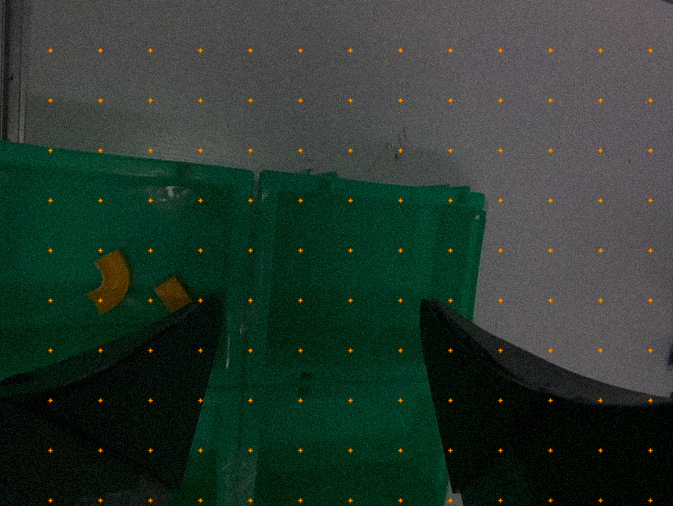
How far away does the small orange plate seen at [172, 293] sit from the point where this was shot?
27.7 cm

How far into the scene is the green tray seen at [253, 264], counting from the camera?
22.1 cm

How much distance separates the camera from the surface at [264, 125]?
28.9 cm

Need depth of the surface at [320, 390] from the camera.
24.5 cm

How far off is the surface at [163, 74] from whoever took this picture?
26.6 cm

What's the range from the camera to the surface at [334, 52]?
29.5 cm

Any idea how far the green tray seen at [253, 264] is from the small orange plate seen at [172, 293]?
8.9 cm

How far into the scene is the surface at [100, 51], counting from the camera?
25.4 cm

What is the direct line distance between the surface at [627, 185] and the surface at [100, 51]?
45.5 cm

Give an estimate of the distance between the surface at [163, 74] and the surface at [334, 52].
11.8 cm

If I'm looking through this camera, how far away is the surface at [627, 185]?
39.3 cm

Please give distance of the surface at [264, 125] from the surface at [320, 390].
18.2 cm

